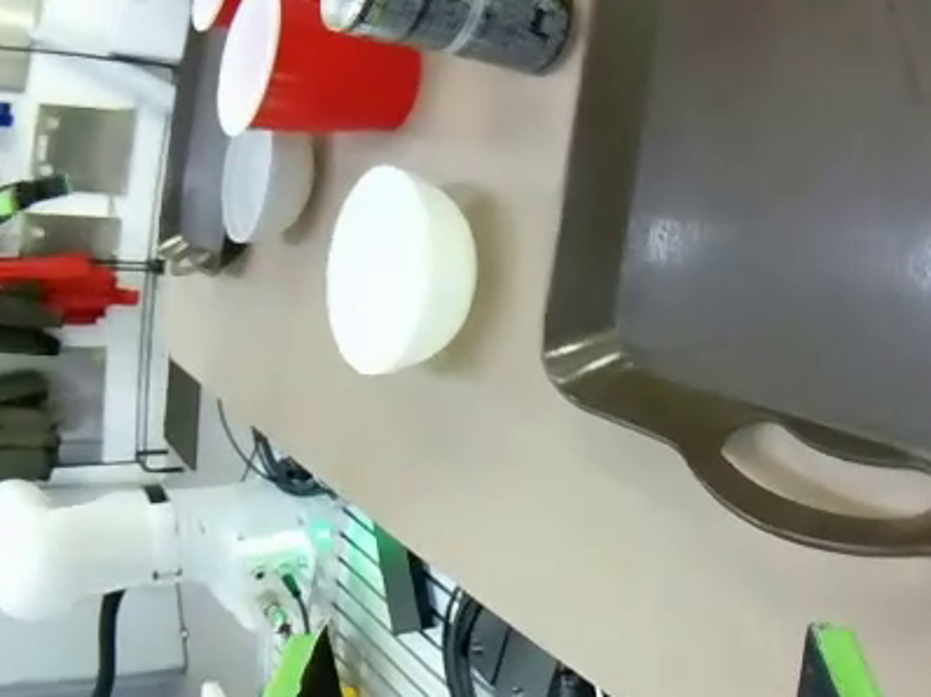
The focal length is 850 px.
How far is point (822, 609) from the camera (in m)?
0.29
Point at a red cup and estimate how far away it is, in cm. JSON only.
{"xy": [293, 73], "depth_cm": 44.1}
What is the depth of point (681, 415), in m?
0.32
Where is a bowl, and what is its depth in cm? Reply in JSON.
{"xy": [401, 260], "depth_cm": 42.8}
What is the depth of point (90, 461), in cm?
382.5
